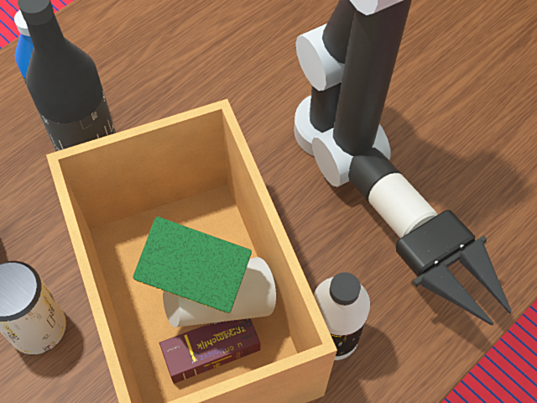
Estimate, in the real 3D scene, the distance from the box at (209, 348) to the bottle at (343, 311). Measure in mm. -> 169
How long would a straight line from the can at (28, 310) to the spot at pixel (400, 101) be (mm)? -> 555
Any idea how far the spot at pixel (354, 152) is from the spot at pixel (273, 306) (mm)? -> 207
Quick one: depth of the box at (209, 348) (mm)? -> 856
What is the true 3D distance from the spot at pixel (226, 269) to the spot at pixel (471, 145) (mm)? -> 415
